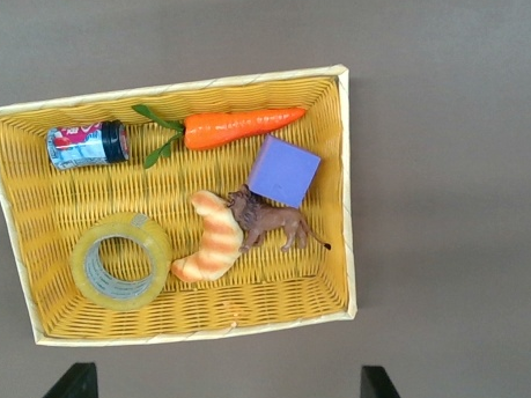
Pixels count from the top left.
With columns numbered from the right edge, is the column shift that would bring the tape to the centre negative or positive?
Negative

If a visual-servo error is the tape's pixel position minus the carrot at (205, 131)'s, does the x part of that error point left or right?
Left

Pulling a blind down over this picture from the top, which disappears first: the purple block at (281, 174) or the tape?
The purple block

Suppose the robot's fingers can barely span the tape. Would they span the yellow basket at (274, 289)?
No

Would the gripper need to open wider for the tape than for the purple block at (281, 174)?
Yes

